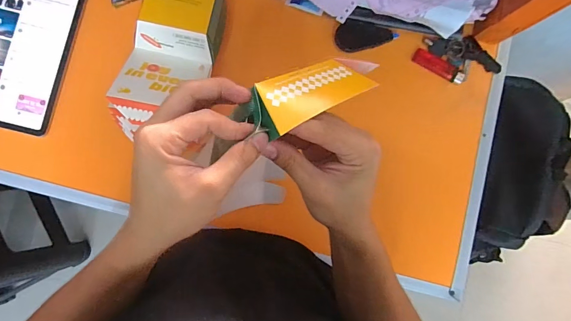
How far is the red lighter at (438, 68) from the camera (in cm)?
54.5
